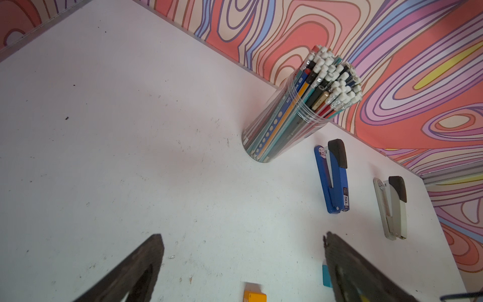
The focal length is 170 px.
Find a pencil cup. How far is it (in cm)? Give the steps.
Position in the image: (287, 121)
Edge pixels: (267, 103), (294, 144)
Span in pixels = sqrt((294 - 267)^2 + (144 - 103)^2) = 49 px
Physical span ≈ 7.5 cm
Depth = focal length * physical span / span in pixels = 170 * 7.5 / 49 = 26.0 cm
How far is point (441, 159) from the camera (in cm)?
59.6
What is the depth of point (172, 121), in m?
0.278
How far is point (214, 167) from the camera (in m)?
0.280
